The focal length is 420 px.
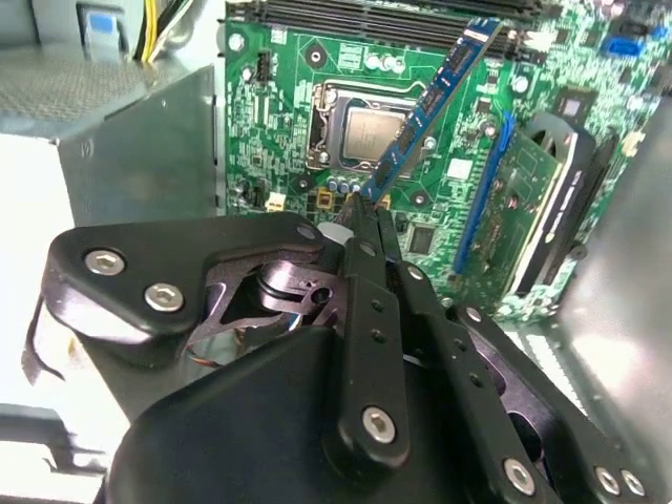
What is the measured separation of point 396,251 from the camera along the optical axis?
143 millimetres

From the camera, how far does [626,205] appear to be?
0.252 m

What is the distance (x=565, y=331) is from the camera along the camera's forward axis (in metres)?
0.299

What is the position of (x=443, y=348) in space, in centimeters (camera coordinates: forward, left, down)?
(9.4, -2.5, 2.2)

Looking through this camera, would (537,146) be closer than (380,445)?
No

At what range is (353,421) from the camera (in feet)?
0.209

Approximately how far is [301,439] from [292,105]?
0.684 ft

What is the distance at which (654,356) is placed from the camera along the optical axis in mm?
217

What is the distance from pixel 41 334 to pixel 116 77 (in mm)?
147

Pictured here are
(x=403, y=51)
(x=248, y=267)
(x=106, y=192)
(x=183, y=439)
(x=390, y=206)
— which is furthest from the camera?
(x=390, y=206)

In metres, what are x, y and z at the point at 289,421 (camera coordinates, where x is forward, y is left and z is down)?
(0.067, 0.007, 0.028)

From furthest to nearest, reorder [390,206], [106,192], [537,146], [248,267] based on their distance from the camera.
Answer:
[390,206]
[537,146]
[106,192]
[248,267]

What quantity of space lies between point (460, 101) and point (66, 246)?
0.714 feet

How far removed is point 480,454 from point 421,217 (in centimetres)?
21.5

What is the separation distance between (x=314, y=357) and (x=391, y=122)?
0.184m

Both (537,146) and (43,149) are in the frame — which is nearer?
(43,149)

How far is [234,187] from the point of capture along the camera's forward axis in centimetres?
26.7

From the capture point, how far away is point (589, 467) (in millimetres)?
82

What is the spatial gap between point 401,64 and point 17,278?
0.201 metres

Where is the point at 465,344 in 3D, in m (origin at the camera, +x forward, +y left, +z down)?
(0.098, -0.031, 0.023)

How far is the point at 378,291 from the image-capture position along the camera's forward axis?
102 mm

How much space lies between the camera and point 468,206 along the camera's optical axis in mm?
269

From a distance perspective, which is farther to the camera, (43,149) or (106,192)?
(106,192)
